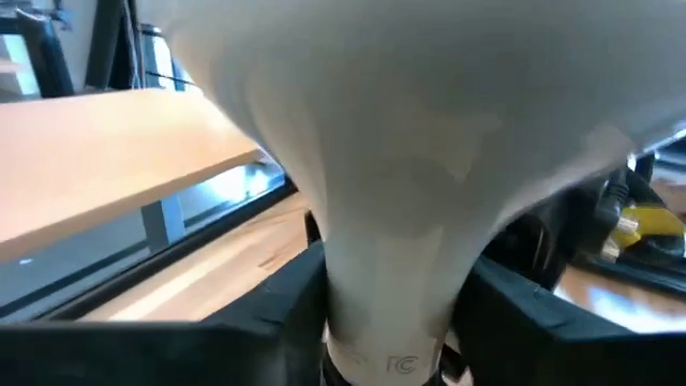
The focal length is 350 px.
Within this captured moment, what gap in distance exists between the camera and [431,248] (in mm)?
70

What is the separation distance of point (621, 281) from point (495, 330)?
0.588 metres

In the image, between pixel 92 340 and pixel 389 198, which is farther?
pixel 389 198

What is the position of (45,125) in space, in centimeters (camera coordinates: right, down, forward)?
(-61.2, -14.4, 69.9)

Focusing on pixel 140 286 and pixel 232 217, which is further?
pixel 232 217

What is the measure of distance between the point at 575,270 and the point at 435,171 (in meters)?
0.588

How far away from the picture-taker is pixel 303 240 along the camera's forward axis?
537 millimetres

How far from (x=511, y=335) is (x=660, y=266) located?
647 millimetres

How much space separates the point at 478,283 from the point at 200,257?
468mm

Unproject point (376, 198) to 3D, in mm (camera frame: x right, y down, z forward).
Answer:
(6, 0, 64)

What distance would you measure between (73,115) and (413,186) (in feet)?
3.191

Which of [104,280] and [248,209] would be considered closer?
[104,280]

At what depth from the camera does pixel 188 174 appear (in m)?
0.562

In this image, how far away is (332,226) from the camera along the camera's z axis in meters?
0.074

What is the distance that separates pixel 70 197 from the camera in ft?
1.517

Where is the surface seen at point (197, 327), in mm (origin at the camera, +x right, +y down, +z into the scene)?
(-16, 14, 38)

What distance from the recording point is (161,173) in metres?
0.555

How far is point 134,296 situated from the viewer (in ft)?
1.339

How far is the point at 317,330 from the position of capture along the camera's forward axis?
0.090 meters

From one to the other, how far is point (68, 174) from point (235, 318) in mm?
614

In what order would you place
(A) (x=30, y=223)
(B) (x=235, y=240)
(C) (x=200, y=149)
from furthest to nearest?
(C) (x=200, y=149) → (B) (x=235, y=240) → (A) (x=30, y=223)

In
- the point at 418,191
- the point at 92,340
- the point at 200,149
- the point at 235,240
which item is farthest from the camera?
the point at 200,149

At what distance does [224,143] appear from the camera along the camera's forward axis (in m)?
0.703
